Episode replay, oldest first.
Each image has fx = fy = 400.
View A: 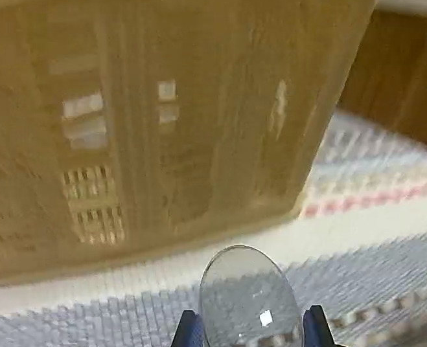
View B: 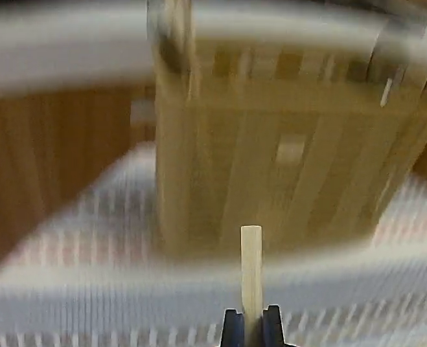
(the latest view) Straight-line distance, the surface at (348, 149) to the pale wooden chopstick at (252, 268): 12.0 cm.
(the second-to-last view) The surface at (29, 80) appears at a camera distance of 9.4 cm.
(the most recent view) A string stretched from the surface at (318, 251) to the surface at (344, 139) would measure 11.0 cm.
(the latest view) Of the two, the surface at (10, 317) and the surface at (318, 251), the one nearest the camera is the surface at (10, 317).
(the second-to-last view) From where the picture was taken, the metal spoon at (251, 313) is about 12.8 cm away.
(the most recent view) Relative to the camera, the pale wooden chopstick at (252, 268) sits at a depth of 13.1 cm.
